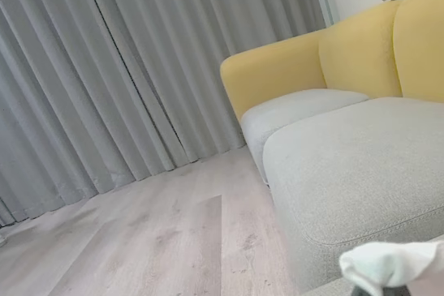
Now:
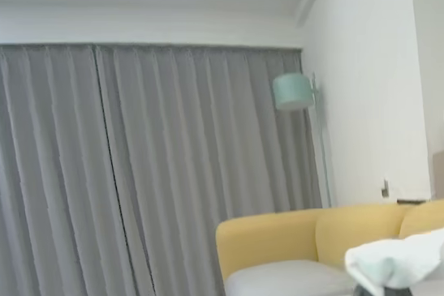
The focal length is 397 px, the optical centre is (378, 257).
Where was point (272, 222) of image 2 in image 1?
[274, 52]
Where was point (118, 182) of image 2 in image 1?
[113, 35]
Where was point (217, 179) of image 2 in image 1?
[211, 15]
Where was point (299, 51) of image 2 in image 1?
out of view
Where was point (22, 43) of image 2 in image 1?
out of view
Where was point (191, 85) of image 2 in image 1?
out of view
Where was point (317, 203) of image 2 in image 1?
[322, 28]
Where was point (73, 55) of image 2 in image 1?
out of view
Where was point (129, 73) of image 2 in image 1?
out of view
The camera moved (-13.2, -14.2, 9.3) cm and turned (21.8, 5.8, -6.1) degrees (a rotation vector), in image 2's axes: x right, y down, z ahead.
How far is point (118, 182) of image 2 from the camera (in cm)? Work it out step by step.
Match in image 1: (113, 35)
Lens distortion: too large to triangulate
Depth by eye ≈ 292.3 cm
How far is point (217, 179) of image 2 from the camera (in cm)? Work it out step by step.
Match in image 1: (211, 15)
Lens distortion: too large to triangulate
Depth by eye ≈ 318.8 cm
